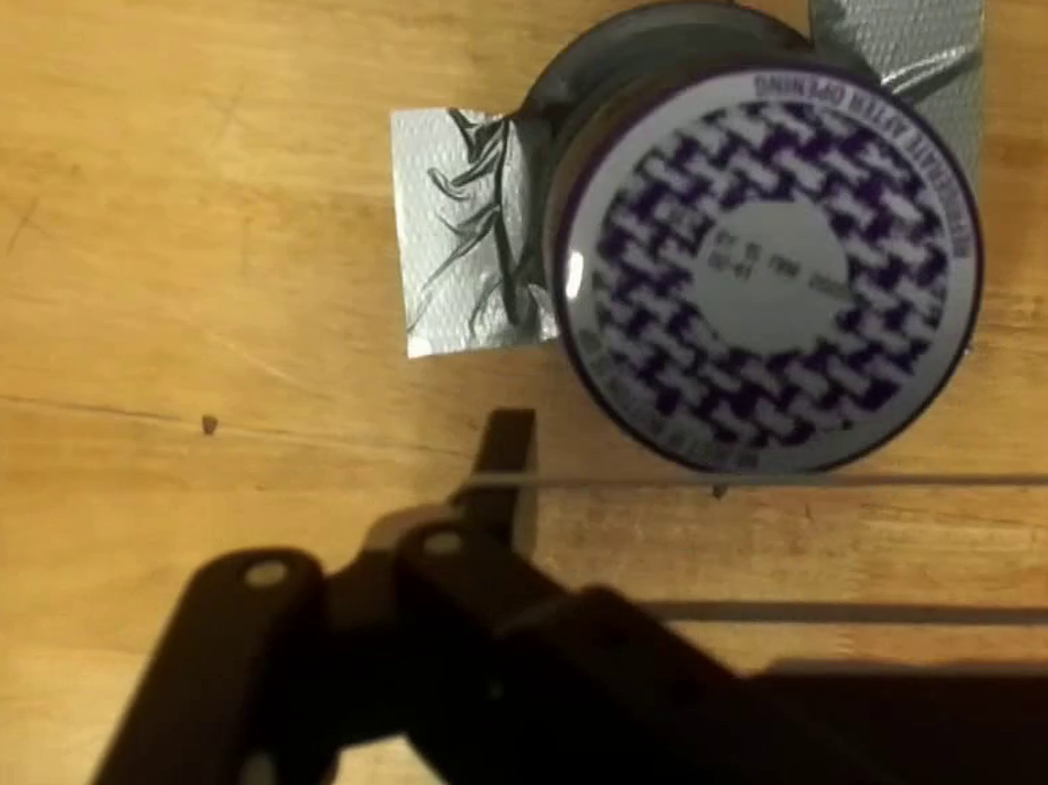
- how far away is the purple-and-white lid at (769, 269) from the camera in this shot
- about 14.5cm
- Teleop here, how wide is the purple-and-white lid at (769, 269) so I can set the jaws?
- about 6.2cm
